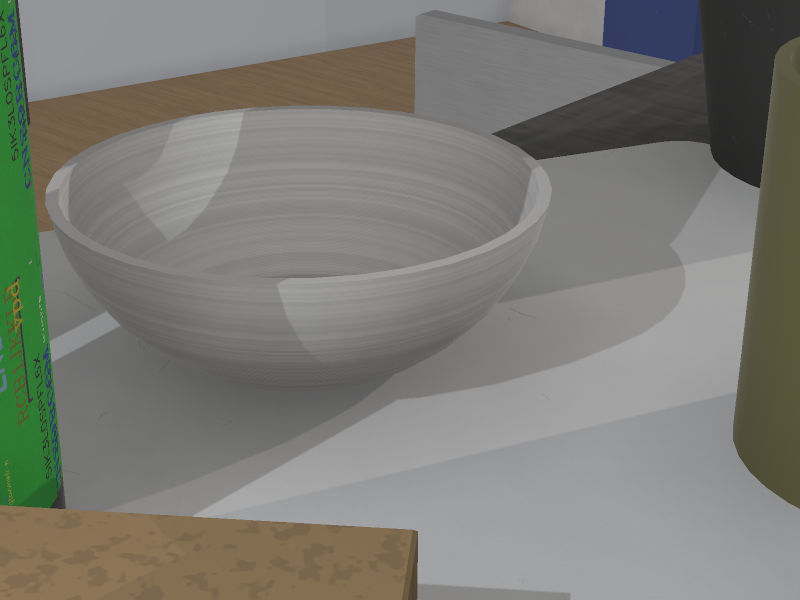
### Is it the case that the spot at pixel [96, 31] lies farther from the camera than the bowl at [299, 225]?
Yes

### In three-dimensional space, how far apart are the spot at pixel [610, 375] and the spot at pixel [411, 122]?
Around 3.6 inches

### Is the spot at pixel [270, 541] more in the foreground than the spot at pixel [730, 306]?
Yes

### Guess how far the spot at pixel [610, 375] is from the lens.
Around 14.4 inches

